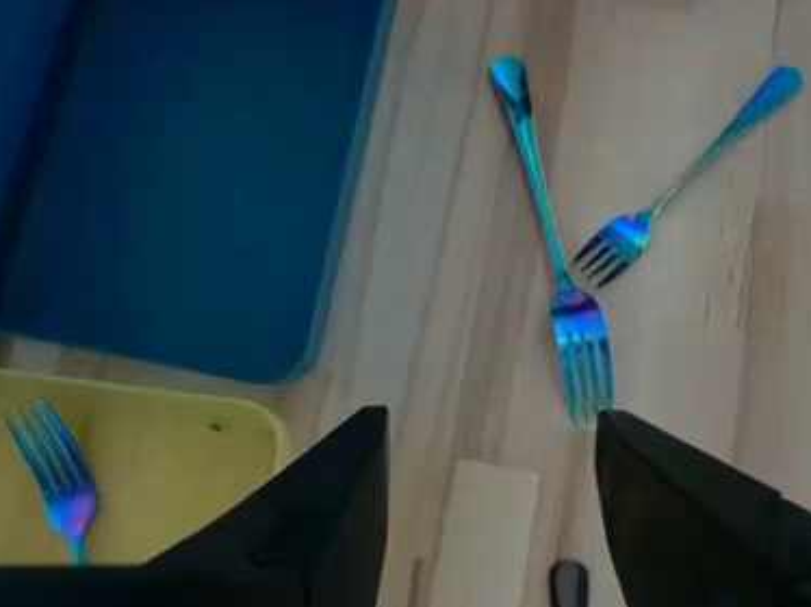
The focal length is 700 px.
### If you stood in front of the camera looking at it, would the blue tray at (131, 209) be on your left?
No.

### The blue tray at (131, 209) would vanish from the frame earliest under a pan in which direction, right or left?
Right.

